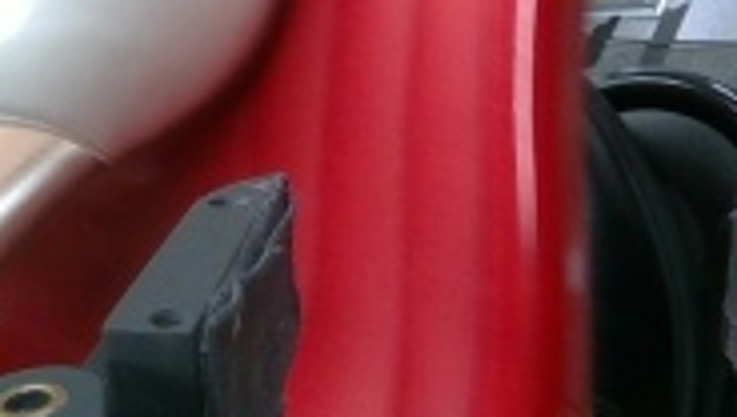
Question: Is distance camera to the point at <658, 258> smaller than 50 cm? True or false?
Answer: True

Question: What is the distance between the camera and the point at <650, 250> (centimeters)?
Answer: 28.8

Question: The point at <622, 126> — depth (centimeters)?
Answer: 29.7

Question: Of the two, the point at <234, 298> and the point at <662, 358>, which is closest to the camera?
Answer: point at <234, 298>

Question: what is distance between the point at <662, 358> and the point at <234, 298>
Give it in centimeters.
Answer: 23.8

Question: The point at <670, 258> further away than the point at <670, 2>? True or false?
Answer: False

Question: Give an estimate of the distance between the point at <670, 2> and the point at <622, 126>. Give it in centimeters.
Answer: 162.1

